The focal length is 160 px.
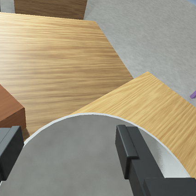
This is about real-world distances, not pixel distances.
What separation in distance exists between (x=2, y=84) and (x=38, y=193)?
19.3 centimetres

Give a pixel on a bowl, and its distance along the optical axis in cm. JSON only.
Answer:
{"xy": [76, 167], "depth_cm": 21.6}

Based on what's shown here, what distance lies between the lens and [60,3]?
1.970 m

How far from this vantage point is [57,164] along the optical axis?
201 mm

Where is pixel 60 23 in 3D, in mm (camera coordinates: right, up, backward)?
(-110, 219, -480)

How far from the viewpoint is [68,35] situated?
0.448 meters

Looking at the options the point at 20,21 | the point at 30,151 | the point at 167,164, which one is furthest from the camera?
the point at 20,21

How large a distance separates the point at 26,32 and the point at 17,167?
35.7 centimetres

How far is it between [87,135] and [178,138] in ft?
0.623

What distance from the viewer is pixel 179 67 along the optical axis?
213.4 centimetres

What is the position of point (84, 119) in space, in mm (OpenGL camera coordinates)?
(-18, -26, -203)

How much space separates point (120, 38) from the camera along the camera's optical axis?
222.6 cm

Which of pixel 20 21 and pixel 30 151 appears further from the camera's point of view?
pixel 20 21

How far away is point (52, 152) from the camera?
7.67 inches

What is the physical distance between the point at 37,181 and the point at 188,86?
2024mm

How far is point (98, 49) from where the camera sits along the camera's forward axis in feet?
1.449

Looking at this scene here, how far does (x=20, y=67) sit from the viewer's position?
318mm

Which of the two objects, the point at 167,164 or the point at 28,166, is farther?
the point at 167,164
